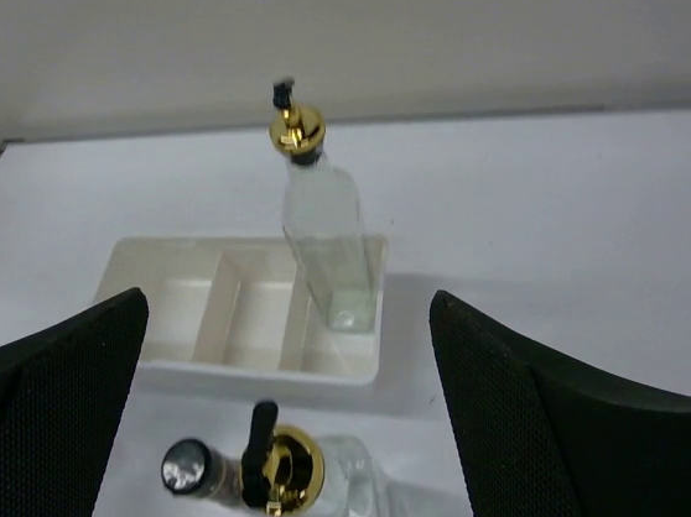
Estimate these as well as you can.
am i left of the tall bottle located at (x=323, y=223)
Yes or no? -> yes
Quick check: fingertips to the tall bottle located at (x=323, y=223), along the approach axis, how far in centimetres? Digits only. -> 16.1
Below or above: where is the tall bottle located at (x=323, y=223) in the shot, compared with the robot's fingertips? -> above
